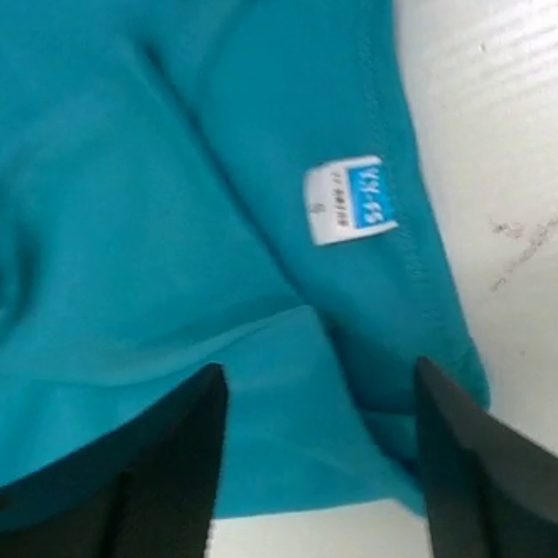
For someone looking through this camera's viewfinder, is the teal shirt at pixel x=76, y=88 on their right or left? Left
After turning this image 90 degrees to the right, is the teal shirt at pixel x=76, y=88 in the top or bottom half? Top
